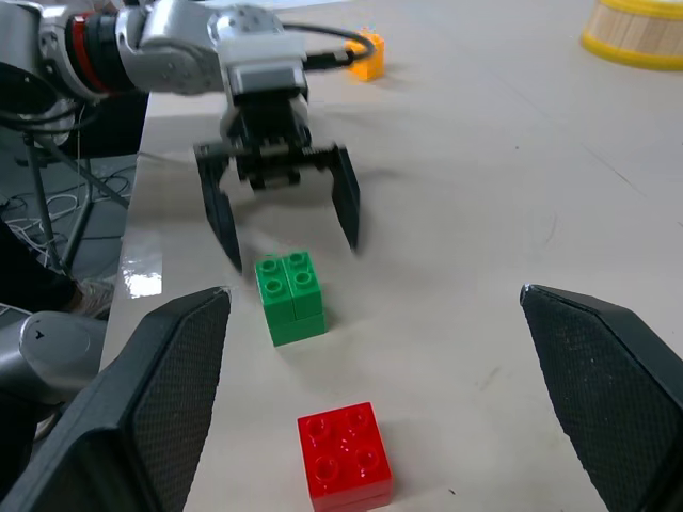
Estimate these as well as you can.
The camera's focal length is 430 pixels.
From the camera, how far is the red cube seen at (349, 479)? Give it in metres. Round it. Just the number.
0.15

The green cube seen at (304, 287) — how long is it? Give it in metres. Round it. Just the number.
0.03

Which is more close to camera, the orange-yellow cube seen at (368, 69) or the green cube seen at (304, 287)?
green cube

